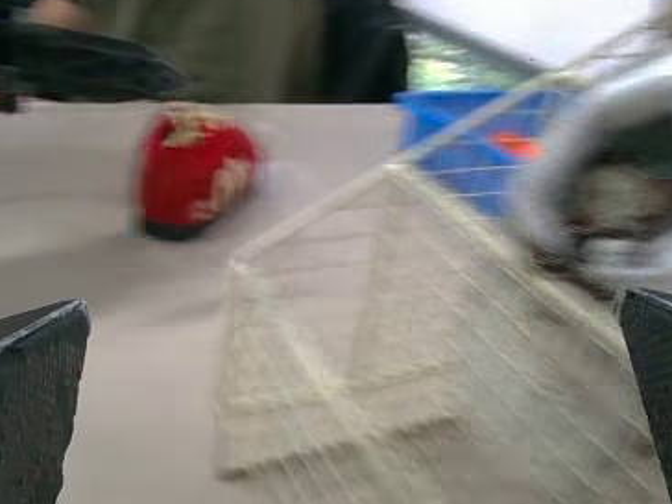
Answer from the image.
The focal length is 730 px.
Depth reading at pixel (242, 479)? No need to be exact. Spell it out.
thirty centimetres
Pixel (272, 61) vs pixel (648, 167): how much deeper into the scene is the first? No need to be exact. Spell it out.
sixty-four centimetres
At what distance from the camera does pixel (60, 455) appear? No need to be exact. Spell it out.
nine centimetres
